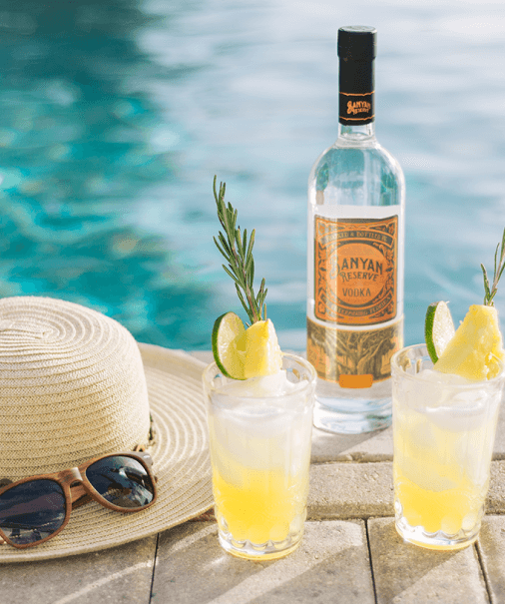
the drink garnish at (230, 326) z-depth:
74.3cm
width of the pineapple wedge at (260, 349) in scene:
2.7cm
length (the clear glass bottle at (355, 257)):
32.9cm
